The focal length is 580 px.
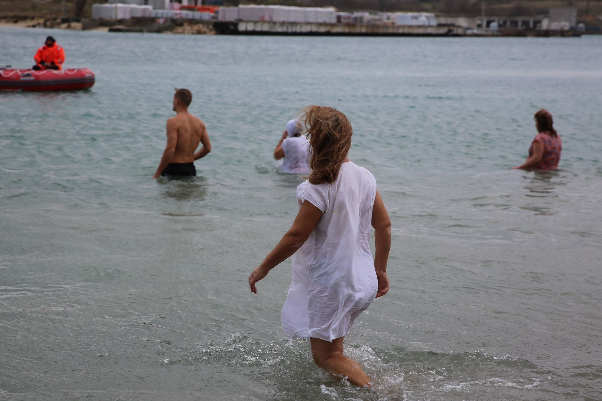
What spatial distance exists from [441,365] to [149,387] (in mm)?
1895

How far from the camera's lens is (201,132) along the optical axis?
26.8 feet

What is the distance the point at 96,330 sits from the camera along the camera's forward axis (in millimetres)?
4192

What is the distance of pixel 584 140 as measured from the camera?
1436 cm

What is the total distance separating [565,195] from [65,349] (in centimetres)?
739

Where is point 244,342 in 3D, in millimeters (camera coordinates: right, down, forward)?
(-401, 1009, 4111)

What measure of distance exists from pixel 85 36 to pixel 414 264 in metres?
74.4

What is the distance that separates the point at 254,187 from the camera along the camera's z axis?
8906 mm

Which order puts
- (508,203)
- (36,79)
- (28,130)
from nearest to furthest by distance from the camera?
(508,203) < (28,130) < (36,79)

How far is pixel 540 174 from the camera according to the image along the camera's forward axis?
1000cm

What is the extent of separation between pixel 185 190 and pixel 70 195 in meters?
1.59

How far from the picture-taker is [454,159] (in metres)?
11.8

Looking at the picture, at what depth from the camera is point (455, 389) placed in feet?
11.7

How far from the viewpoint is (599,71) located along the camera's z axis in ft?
136

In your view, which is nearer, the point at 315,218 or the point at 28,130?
the point at 315,218

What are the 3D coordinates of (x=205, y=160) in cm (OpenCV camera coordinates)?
(-181, -75, 1090)

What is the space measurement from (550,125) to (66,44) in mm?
54777

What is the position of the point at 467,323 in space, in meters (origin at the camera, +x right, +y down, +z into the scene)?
(1.28, 0.95, 4.47)

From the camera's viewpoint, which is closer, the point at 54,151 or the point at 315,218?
the point at 315,218

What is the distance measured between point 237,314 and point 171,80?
2511cm

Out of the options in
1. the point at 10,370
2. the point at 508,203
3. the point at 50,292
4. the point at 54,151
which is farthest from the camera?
the point at 54,151

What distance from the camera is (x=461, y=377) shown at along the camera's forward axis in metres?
3.72

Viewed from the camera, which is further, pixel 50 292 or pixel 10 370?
pixel 50 292
